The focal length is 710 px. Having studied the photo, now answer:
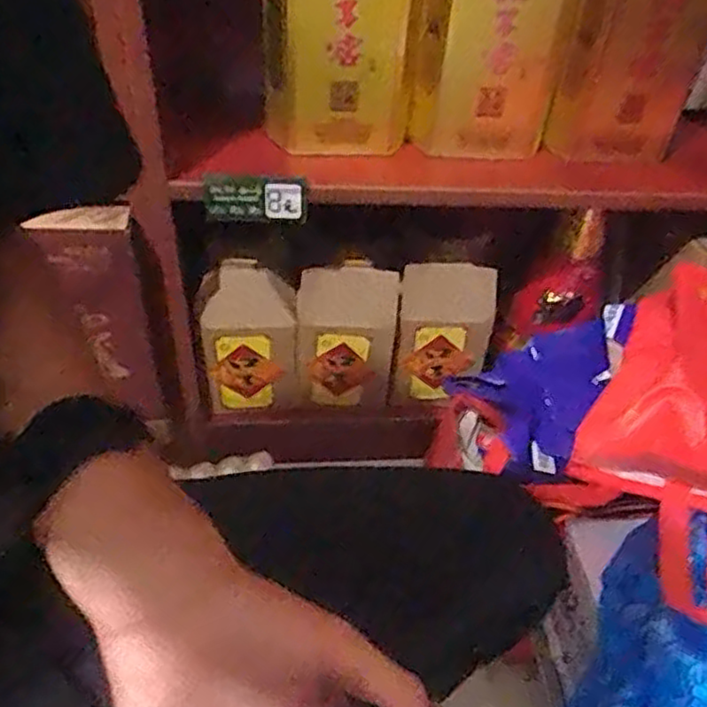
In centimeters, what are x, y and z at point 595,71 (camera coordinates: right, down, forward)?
(24.7, -28.6, 72.1)

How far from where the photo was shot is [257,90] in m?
0.731

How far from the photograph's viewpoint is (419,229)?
863 millimetres

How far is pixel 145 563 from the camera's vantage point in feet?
0.957

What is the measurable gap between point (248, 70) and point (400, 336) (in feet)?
1.132

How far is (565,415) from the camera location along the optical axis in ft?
2.526

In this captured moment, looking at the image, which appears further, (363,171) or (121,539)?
(363,171)

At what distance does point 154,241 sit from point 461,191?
31.3 centimetres

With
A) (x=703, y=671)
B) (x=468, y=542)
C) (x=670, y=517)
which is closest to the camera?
(x=703, y=671)

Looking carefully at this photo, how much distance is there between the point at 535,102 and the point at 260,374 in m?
0.450

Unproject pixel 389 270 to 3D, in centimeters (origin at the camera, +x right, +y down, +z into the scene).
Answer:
(4.4, -9.8, 85.5)

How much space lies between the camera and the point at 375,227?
33.45 inches

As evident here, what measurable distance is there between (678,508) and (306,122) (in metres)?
0.519

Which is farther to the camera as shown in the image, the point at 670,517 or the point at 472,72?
the point at 472,72

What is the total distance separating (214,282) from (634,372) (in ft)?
1.578

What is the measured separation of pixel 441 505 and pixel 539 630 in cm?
21.1

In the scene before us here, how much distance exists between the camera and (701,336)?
0.758 metres

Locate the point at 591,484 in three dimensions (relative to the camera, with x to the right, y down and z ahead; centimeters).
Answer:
(22.6, 12.4, 65.4)

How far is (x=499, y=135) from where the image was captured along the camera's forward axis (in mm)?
750

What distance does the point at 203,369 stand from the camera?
88.4 centimetres

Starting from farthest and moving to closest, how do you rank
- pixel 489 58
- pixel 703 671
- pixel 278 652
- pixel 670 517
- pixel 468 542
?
pixel 468 542 > pixel 489 58 > pixel 670 517 > pixel 703 671 > pixel 278 652

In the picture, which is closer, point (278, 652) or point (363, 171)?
point (278, 652)

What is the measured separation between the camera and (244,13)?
2.270ft
